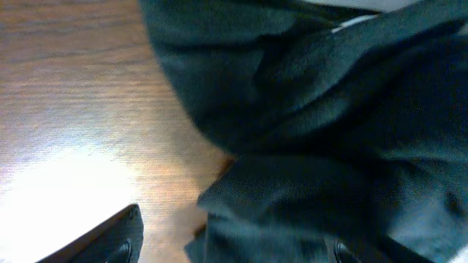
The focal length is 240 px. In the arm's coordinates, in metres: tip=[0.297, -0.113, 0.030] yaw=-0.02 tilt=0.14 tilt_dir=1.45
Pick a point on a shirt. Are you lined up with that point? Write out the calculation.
Shirt: at (307, 146)
Spot straight below the gripper: (232, 178)
Error right in the picture ≈ 0.039 m
Error up in the picture ≈ 0.016 m
Picture right, in the arm's axes = (cos(yaw), sin(yaw)) = (cos(-0.02), sin(-0.02)) = (1.000, -0.020)
Picture up, in the arm's axes = (-sin(yaw), cos(yaw)) = (0.020, 1.000)
Move = error right * picture right + error up * picture up = 0.039 * (1.000, -0.020) + 0.016 * (0.020, 1.000) = (0.039, 0.015) m
Target = tip + move = (0.297, -0.113) + (0.039, 0.015) = (0.336, -0.098) m
Length of the move = sqrt(0.039^2 + 0.015^2) = 0.042 m
Lined up (within 0.02 m)? 0.042 >= 0.02, so no
